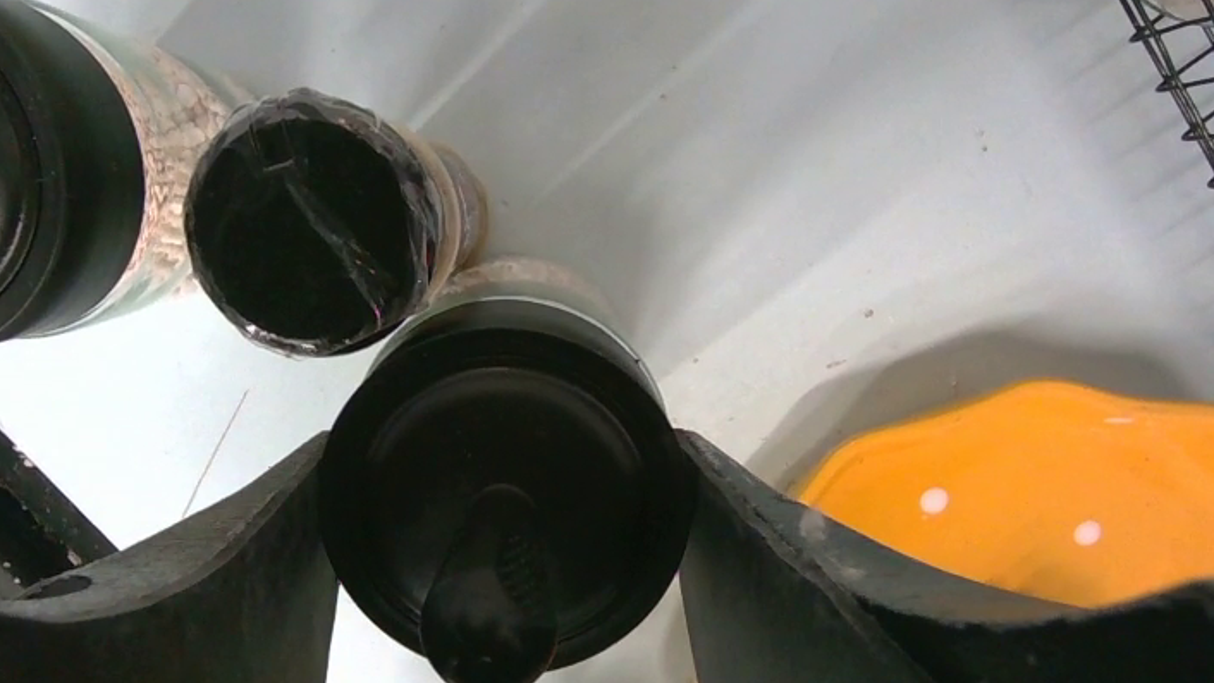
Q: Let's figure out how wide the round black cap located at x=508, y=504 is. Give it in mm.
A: 59 mm
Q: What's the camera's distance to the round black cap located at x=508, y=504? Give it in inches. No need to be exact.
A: 4 in
